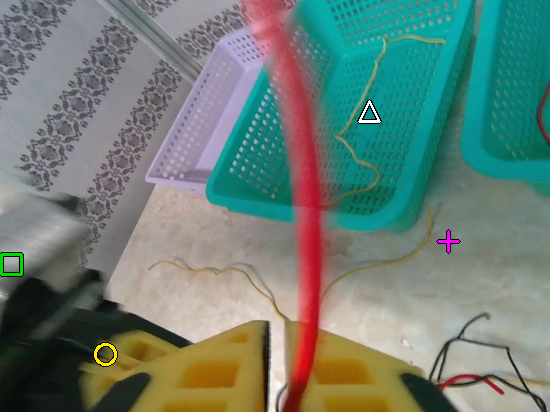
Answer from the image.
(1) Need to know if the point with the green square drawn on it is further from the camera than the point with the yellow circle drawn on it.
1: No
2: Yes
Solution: 1
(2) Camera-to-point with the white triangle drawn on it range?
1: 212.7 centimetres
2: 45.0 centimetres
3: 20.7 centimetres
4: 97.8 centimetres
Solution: 2
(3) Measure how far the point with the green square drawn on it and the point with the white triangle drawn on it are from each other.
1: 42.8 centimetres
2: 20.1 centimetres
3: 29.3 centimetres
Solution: 1
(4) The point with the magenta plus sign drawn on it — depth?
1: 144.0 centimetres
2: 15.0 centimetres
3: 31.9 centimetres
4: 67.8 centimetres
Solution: 3
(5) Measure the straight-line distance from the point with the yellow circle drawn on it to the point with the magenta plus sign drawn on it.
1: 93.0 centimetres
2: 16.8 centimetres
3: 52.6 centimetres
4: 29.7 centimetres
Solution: 4
